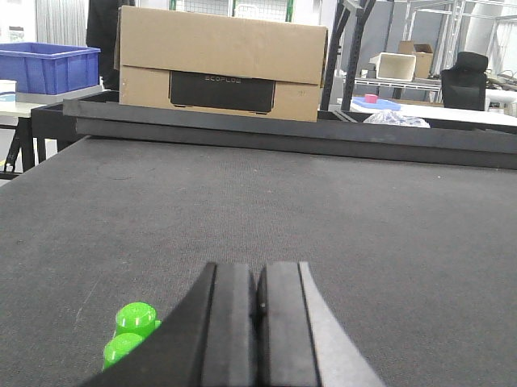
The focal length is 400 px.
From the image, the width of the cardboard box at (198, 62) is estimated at 21 cm.
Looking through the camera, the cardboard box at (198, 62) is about 89 cm away.
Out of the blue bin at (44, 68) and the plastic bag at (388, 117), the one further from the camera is the plastic bag.
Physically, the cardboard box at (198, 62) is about 45 cm in length.
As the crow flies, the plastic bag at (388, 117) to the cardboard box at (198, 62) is 109 cm.
